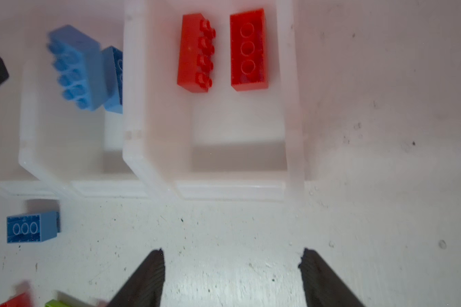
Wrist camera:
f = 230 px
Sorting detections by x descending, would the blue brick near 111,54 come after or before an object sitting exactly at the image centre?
after
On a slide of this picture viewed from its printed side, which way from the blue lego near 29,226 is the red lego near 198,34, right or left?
right
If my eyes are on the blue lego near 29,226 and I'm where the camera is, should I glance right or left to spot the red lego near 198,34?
right
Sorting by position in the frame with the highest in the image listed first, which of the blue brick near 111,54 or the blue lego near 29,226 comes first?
the blue brick
